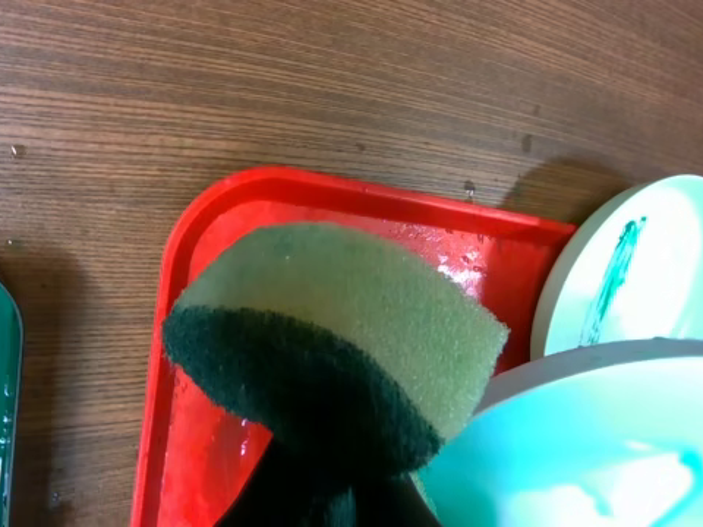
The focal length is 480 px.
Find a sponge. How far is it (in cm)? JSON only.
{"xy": [327, 337], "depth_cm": 6.3}
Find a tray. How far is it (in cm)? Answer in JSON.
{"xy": [494, 248], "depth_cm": 28.3}
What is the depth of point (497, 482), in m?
0.181
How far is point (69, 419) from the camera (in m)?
0.200
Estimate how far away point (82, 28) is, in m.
0.178
